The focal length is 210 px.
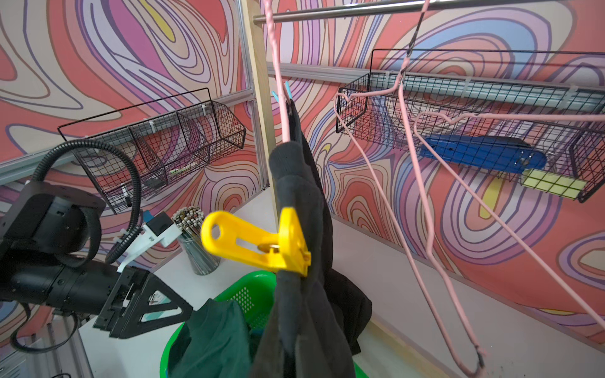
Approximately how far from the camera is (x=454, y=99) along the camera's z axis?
439 mm

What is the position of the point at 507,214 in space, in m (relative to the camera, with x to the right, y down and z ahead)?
(0.496, 0.056, 0.487)

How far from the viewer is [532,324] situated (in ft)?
1.62

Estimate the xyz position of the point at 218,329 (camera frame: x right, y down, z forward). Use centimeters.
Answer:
(-11.6, 20.7, 33.2)

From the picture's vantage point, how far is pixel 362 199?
0.72 meters

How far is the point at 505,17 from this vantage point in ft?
1.18

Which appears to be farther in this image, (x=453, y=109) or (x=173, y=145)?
(x=173, y=145)

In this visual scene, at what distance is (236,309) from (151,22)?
62.7 centimetres

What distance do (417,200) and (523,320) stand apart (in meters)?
0.34

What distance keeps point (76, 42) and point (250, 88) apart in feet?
1.47

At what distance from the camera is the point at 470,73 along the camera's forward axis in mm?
417

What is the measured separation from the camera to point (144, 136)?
1.808 feet

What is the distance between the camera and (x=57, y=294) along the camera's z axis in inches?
9.72

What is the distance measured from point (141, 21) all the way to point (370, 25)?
531mm

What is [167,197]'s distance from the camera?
0.68 metres

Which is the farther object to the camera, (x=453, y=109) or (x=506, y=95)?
(x=453, y=109)

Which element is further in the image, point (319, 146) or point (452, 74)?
point (319, 146)
